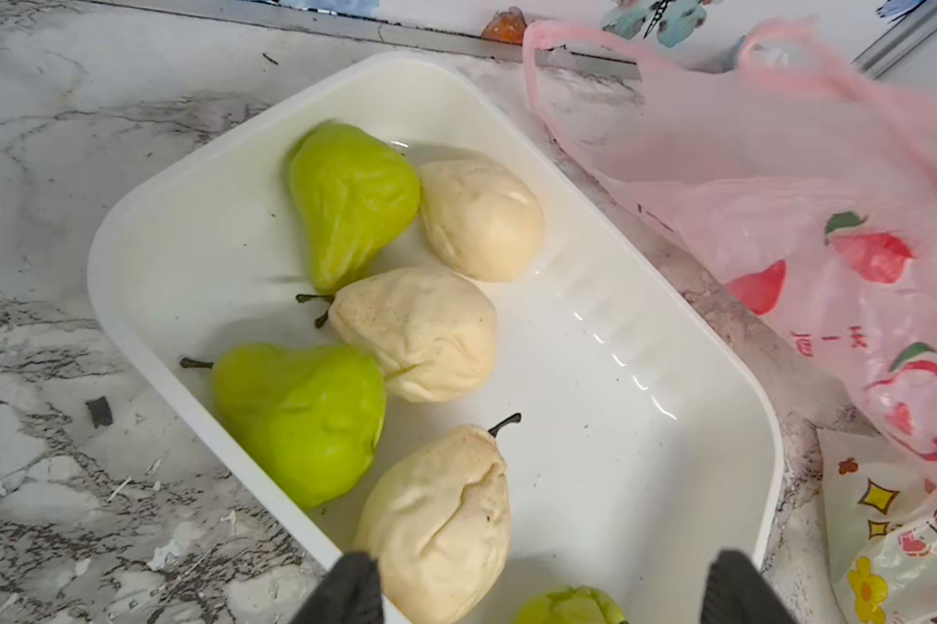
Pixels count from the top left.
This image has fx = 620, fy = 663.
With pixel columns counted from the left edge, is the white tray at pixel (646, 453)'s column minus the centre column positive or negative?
Positive.
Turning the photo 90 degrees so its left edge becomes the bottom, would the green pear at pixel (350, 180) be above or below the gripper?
Below.
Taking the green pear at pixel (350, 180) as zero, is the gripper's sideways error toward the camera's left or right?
Right.
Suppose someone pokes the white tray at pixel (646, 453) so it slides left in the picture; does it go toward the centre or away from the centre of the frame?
Toward the centre.
